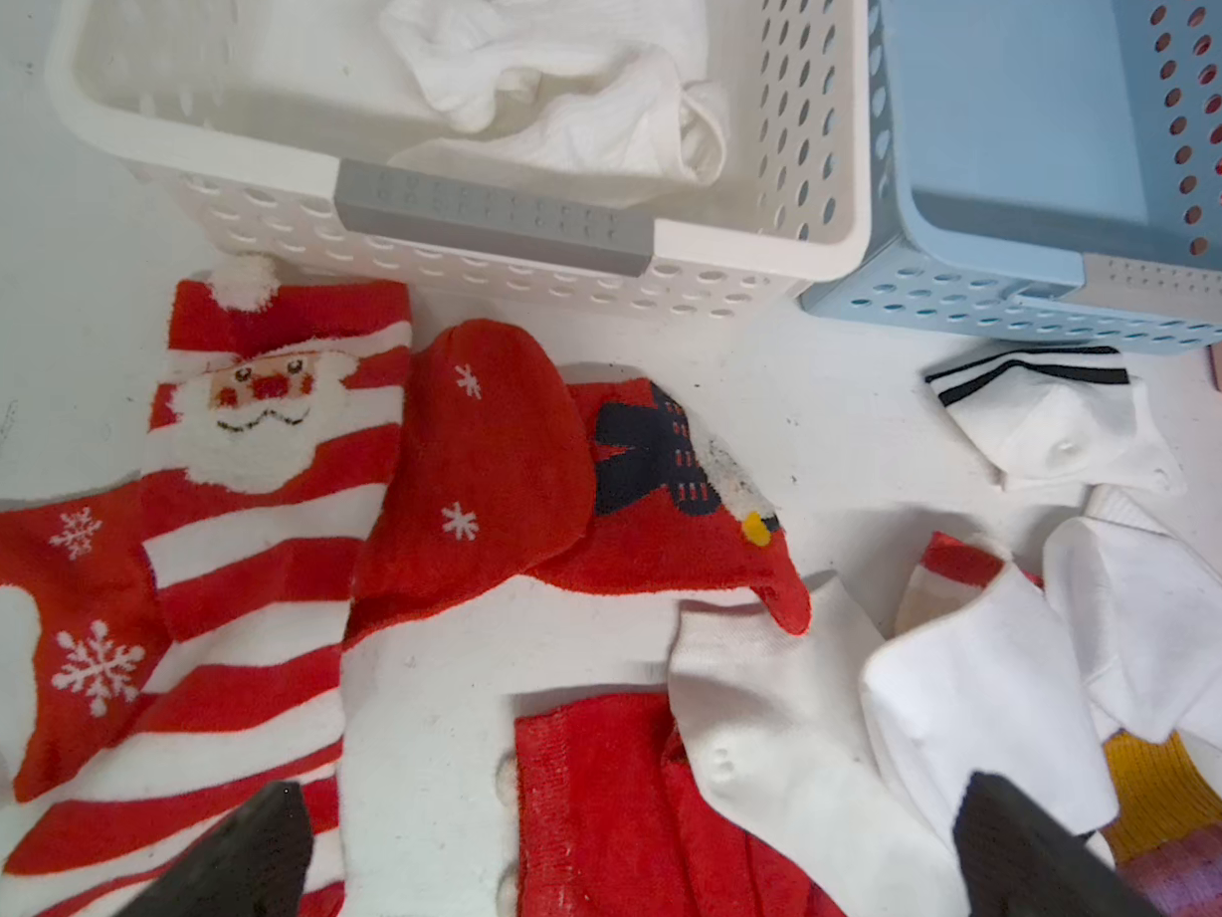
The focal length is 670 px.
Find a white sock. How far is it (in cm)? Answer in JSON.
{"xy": [620, 5], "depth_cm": 24.9}
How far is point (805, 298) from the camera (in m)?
0.27
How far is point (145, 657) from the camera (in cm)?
19.1
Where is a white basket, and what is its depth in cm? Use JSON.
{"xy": [228, 72], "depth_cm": 23.0}
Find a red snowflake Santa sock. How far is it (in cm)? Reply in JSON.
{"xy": [686, 532], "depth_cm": 21.1}
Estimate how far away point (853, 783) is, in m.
0.23
